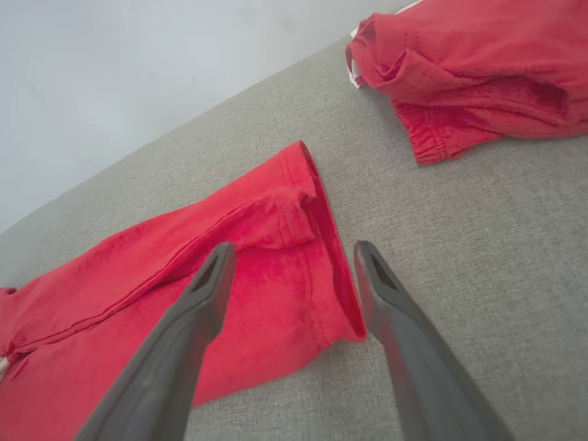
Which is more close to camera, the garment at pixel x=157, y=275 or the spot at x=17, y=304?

The garment at pixel x=157, y=275 is closest.

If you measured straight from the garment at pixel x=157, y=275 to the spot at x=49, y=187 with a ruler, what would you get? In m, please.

My estimate is 0.687m.

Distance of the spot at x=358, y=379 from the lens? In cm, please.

I'd estimate 13.0cm.

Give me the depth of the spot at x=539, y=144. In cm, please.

Maybe 15.6cm.

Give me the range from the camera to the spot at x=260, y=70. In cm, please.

Looks like 52.5cm.

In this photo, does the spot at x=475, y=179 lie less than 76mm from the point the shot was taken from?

No

